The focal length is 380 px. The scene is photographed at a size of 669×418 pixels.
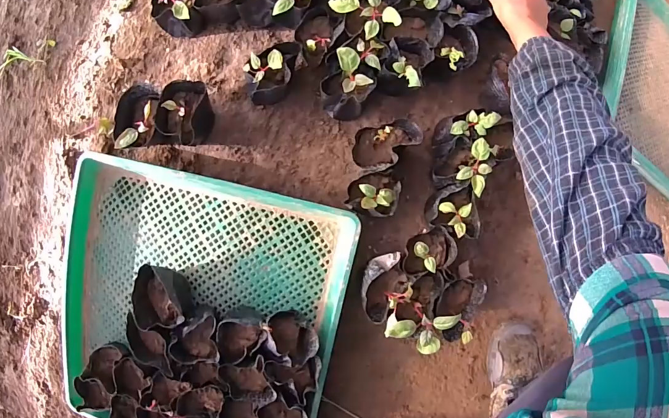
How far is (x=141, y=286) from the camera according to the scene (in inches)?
18.51

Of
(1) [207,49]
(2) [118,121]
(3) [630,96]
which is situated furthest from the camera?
(3) [630,96]

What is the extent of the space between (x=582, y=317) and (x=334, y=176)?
0.398 meters

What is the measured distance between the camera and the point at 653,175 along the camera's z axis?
549mm

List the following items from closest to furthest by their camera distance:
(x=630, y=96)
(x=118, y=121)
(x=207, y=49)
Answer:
(x=118, y=121), (x=207, y=49), (x=630, y=96)

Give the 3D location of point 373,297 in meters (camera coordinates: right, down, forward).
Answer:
(0.053, 0.123, 0.516)

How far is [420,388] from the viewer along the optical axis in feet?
1.851

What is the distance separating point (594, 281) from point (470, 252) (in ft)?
1.197

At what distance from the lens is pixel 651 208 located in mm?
638

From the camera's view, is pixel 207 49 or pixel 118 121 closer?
pixel 118 121

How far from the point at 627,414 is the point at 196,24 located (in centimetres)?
62.1

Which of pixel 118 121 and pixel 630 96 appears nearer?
pixel 118 121

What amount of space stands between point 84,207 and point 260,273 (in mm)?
297

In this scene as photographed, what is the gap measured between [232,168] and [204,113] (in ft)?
0.305

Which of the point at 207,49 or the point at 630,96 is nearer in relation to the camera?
the point at 207,49

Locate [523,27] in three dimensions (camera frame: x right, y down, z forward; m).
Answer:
(0.222, -0.231, 0.389)

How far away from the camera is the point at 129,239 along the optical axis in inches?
20.62

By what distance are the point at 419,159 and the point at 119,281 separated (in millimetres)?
500

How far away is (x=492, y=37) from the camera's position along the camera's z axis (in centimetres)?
55.4

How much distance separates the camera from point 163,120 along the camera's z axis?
1.509 ft

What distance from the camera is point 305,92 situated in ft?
1.771

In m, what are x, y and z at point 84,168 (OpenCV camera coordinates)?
(-0.372, -0.067, 0.474)

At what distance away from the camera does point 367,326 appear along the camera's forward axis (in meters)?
0.565
